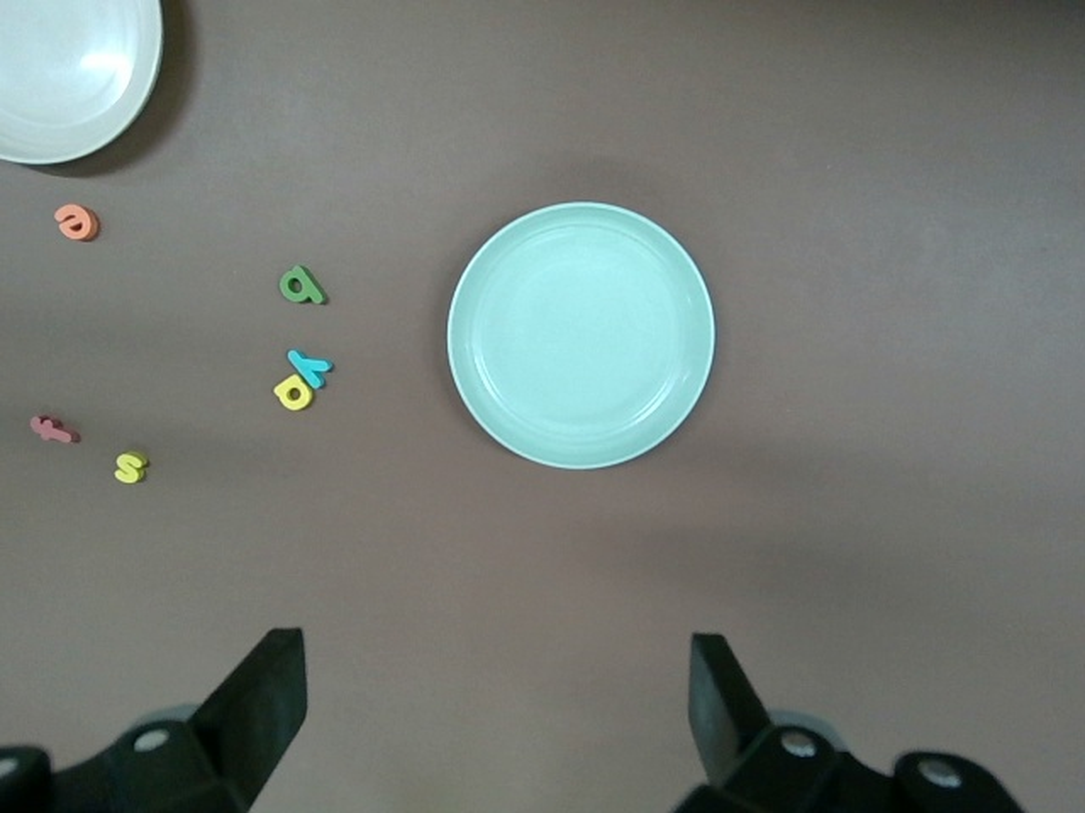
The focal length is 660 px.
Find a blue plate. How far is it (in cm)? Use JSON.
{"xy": [582, 329], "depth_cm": 50.7}
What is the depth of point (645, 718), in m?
0.584
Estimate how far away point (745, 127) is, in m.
0.480
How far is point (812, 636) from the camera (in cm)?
56.4
